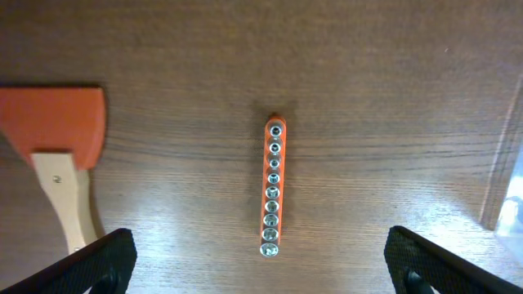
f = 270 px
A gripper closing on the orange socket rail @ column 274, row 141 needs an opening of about 1.6 centimetres.
